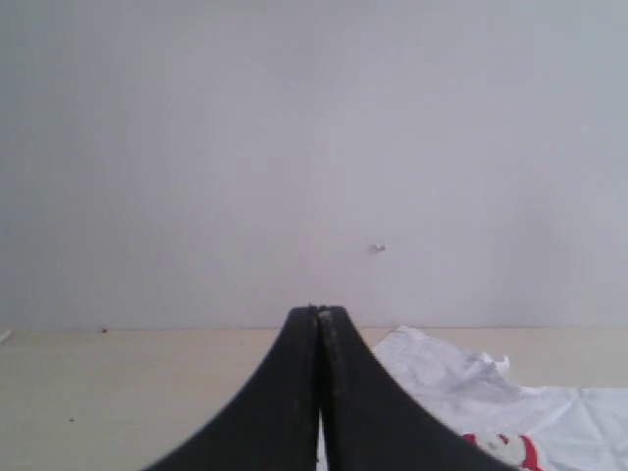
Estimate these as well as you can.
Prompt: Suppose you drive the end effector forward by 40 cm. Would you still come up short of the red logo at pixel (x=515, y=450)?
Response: nope

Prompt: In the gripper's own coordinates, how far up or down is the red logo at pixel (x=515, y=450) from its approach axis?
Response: 29.9 cm down

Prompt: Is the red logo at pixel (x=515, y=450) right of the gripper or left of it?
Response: right

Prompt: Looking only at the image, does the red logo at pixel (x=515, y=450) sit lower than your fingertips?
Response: yep

